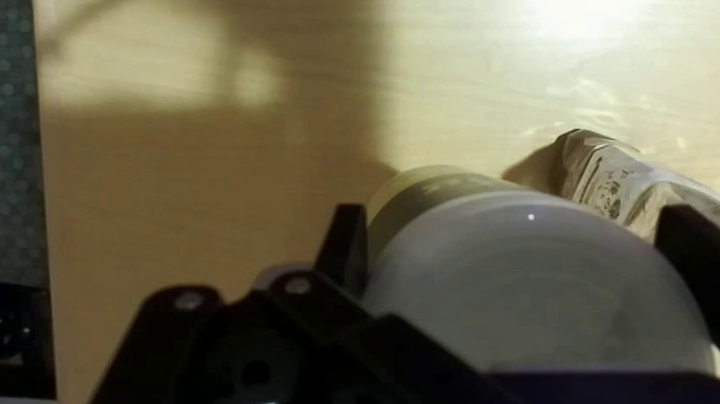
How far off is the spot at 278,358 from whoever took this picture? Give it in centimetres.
The spot at 278,358 sits about 11.6 centimetres away.
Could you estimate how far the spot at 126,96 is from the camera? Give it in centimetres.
Somewhere near 50.3 centimetres.
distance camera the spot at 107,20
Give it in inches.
Close to 19.2 inches.
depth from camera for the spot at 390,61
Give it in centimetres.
I'd estimate 47.9 centimetres.
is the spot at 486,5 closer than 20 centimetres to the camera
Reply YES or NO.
NO
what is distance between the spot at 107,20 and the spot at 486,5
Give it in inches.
roughly 11.4 inches
